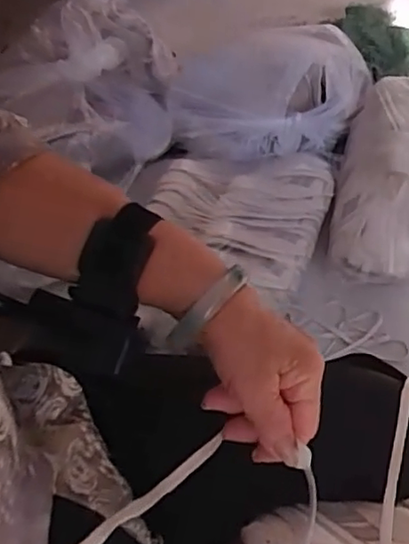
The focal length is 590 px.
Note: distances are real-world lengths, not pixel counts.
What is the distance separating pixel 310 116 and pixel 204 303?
67.3 centimetres

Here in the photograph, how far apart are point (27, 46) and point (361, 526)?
2.985 feet

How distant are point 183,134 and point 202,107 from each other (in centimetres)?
6.3

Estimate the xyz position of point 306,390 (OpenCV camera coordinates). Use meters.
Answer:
(0.064, 0.070, 0.363)

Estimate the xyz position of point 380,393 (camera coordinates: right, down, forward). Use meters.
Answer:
(0.155, 0.104, 0.512)

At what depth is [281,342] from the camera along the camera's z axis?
35.4 cm

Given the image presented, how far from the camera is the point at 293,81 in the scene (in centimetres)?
90.1

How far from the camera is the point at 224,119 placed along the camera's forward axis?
0.99 m

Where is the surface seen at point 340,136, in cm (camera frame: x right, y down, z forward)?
(25.2, -25.2, 103.3)

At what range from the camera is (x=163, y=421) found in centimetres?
46.9

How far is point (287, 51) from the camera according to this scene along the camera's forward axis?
914mm

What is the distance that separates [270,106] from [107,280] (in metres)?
0.66

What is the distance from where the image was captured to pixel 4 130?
367 mm

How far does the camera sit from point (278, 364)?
353 millimetres

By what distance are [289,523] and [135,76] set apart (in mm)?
766

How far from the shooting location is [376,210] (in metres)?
0.89

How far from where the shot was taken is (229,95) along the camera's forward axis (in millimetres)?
963
